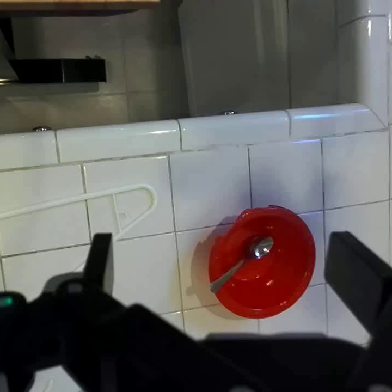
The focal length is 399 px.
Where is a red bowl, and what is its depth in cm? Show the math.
Position in the image: (285, 277)
Edge pixels: (221, 304), (304, 222)
Size in pixels = sqrt((304 - 221)^2 + (304 - 222)^2) = 117 px
Real size: about 15.3 cm
Depth = focal length * real size / size in pixels = 399 * 15.3 / 117 = 52.2 cm
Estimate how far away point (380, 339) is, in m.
0.086
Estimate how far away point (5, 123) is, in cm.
125.0
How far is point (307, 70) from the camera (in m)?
0.662
